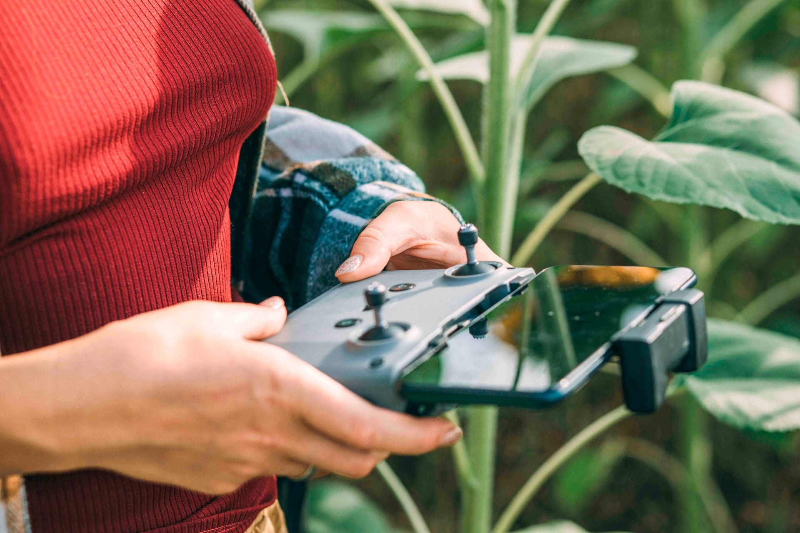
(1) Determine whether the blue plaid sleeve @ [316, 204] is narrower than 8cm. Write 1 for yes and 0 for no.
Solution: 0
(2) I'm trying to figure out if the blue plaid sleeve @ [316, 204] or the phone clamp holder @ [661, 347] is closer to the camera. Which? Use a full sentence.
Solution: Checking the blue plaid sleeve @ [316, 204] against the phone clamp holder @ [661, 347], the one with less depth is the phone clamp holder.
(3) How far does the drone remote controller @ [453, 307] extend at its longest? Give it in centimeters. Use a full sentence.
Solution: At full length, the drone remote controller @ [453, 307] measures close to 18.1cm.
